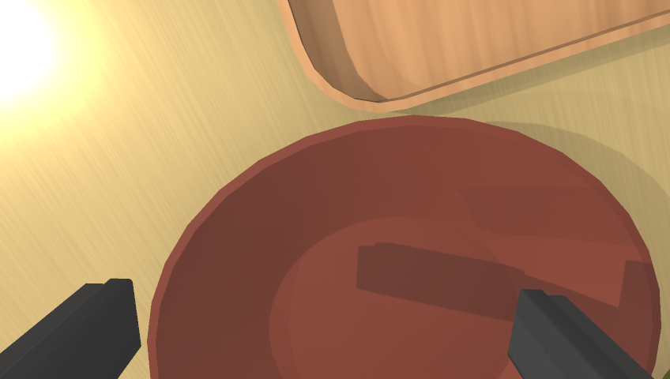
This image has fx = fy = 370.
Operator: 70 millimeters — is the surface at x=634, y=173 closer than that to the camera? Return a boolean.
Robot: false
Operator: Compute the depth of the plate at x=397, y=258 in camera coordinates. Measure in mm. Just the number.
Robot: 147
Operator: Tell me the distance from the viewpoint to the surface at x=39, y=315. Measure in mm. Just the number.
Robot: 157
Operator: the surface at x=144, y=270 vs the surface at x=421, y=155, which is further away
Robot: surface at x=144, y=270
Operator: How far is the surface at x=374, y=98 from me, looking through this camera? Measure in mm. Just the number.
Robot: 130
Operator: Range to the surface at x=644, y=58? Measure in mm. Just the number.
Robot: 130
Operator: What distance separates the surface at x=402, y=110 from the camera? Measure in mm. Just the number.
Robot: 134
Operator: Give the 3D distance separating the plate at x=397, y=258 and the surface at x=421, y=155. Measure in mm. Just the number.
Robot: 46
